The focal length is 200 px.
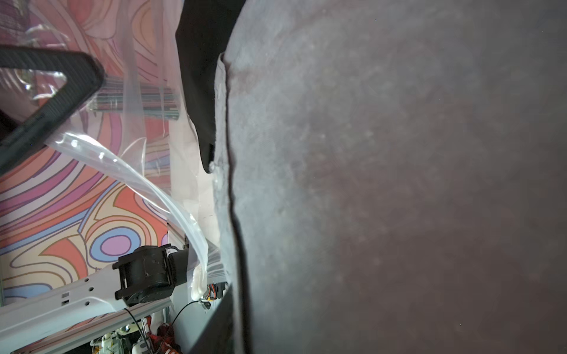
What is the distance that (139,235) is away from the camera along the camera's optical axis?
0.62 meters

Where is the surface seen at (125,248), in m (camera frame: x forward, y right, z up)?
(0.599, -0.450, -0.202)

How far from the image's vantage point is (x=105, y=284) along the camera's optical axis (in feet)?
1.06

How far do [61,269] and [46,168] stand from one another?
244mm

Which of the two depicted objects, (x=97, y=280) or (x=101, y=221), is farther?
(x=101, y=221)

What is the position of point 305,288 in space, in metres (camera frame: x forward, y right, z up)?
(0.069, 0.011, -0.036)

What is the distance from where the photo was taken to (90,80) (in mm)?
123

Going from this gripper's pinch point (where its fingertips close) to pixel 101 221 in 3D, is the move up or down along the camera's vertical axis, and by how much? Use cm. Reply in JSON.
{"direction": "down", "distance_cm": 6.9}

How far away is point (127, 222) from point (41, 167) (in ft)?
0.75

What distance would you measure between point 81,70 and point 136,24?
653 mm

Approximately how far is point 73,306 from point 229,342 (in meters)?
0.40

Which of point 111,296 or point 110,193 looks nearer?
point 111,296

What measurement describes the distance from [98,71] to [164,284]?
350 mm

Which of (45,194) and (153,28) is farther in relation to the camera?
(153,28)

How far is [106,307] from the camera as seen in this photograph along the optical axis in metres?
0.32

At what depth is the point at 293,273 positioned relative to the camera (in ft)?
0.24

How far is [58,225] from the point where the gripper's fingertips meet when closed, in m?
0.69

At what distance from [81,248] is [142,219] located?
15.0 cm

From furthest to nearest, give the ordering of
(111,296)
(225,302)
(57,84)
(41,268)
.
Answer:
(41,268)
(111,296)
(57,84)
(225,302)

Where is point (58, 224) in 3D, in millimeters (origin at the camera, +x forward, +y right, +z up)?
(508, -554, -114)

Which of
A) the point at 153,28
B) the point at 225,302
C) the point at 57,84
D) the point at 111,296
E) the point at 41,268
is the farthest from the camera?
the point at 153,28

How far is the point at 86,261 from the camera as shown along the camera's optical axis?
542 mm

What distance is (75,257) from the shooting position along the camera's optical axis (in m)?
0.53

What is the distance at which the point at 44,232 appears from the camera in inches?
19.36

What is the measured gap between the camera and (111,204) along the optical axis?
576mm

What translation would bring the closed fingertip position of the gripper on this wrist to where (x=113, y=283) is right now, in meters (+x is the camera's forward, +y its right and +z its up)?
(0.234, -0.268, -0.114)

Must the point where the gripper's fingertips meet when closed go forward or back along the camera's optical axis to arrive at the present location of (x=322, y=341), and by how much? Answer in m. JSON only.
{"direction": "back", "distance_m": 0.036}
